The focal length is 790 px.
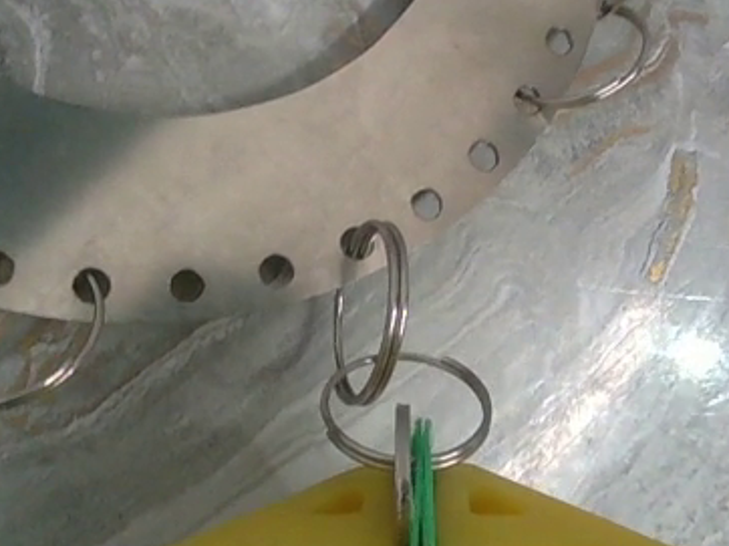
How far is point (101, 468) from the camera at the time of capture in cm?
10.5

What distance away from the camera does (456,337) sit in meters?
0.119

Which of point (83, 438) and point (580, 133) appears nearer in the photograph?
point (83, 438)

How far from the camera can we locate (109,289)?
0.345 ft

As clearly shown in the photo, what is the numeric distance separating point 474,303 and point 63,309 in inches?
2.26

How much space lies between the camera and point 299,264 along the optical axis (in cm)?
10.9

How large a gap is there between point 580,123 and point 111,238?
0.243ft

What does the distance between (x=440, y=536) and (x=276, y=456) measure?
0.137 feet

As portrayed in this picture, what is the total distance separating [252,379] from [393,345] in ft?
0.065

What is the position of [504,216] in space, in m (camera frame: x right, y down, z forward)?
(0.022, -0.009, 0.122)

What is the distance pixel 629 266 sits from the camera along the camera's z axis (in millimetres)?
127

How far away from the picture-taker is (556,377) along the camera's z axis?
123 millimetres

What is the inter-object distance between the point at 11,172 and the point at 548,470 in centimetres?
8.7

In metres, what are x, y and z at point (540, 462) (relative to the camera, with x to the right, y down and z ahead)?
(0.027, 0.029, 0.121)

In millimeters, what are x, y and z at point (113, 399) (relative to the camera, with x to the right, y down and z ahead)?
(-32, 16, 106)

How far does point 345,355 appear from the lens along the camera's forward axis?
11.4 centimetres

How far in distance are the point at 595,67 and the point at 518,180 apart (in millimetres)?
25

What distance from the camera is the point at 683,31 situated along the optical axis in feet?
0.435

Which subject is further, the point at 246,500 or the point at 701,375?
the point at 701,375

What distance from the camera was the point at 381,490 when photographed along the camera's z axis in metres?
0.084
